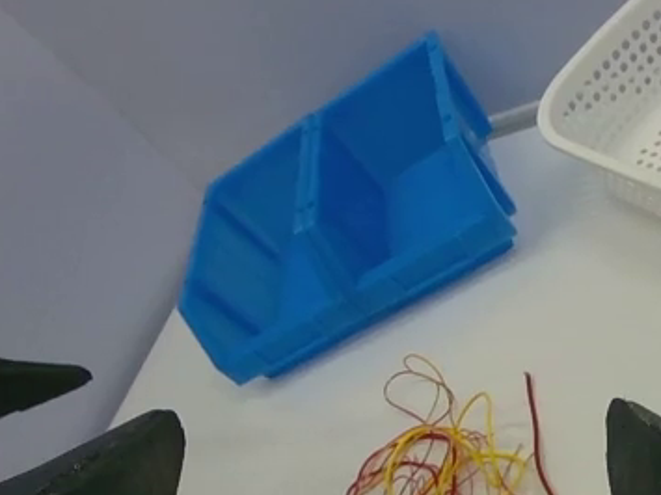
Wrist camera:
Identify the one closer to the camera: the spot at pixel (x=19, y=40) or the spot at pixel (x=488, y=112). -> The spot at pixel (x=488, y=112).
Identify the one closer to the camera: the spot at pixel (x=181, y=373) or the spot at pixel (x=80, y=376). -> The spot at pixel (x=80, y=376).
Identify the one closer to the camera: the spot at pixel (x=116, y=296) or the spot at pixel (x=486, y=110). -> The spot at pixel (x=486, y=110).
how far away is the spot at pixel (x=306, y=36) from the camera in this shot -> Around 0.802 meters.
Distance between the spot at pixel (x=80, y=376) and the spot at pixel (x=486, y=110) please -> Around 0.510 meters.
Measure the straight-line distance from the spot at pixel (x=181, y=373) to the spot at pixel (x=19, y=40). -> Around 0.438 meters.
